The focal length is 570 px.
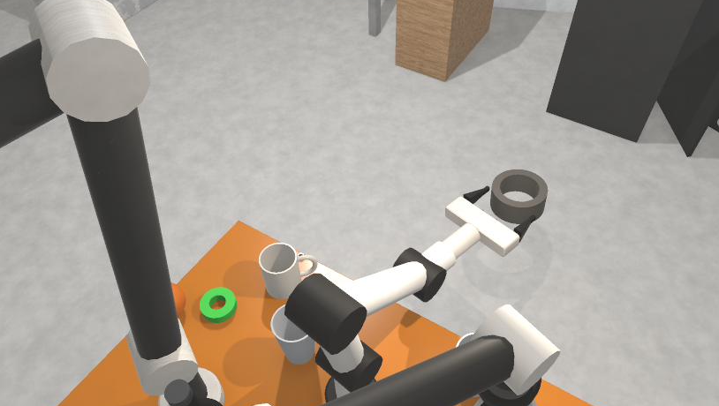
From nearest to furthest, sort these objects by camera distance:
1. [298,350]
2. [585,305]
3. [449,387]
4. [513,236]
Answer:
[449,387] → [298,350] → [513,236] → [585,305]

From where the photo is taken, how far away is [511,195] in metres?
2.081

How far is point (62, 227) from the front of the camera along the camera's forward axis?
2041mm

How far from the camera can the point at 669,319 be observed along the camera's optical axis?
1734 millimetres

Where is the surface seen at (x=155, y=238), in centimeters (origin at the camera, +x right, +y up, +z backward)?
(-23.0, -4.0, -63.8)

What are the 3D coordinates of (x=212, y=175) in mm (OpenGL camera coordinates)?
(-569, 108, -2191)

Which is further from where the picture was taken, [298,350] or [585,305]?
[585,305]

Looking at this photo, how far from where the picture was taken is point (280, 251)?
3.608ft

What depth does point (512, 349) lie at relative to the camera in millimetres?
489

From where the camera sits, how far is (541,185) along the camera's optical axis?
111.5cm

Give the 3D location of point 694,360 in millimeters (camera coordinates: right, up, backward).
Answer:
(973, -458, -1647)

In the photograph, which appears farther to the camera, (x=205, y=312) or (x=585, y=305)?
(x=585, y=305)

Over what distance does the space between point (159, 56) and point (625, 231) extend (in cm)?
217.9

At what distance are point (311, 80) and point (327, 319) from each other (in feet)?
6.657

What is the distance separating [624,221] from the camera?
1986 mm

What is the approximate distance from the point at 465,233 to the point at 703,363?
107.2 cm

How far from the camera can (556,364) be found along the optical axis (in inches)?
65.02

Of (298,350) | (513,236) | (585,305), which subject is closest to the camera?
(298,350)

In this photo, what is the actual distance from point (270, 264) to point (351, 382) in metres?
0.371

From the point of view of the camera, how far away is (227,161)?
2237mm

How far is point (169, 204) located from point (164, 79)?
2.558ft

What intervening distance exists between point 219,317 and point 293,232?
0.941m
